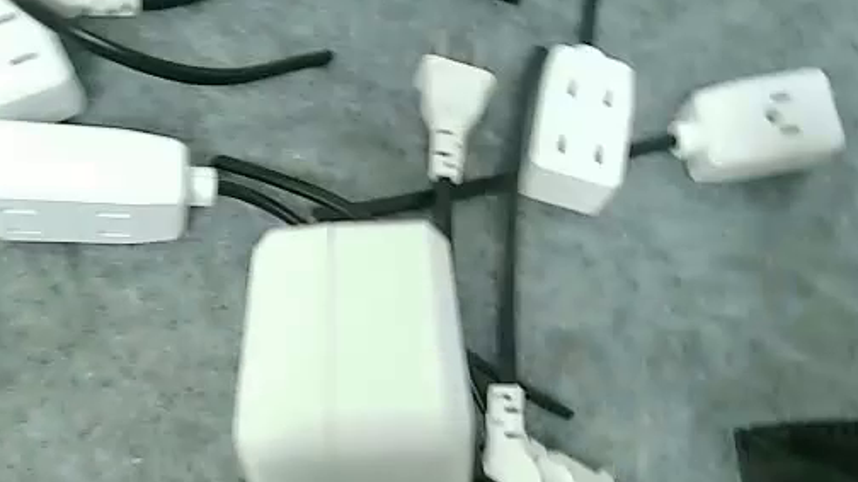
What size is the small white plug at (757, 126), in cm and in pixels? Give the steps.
Physical size: about 5.7 cm
Endpoints: (676, 140), (837, 113)
Size in pixels = sqrt((837 - 676)^2 + (140 - 113)^2) = 163 px
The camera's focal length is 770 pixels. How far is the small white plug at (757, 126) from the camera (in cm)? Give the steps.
Distance = focal length * physical size / size in pixels = 770 * 5.7 / 163 = 26.9 cm
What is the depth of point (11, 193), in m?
0.189
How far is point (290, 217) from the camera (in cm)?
22.8
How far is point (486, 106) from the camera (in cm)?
25.7
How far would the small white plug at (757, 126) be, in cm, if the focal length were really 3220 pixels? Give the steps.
Distance = focal length * physical size / size in pixels = 3220 * 5.7 / 163 = 112.6 cm
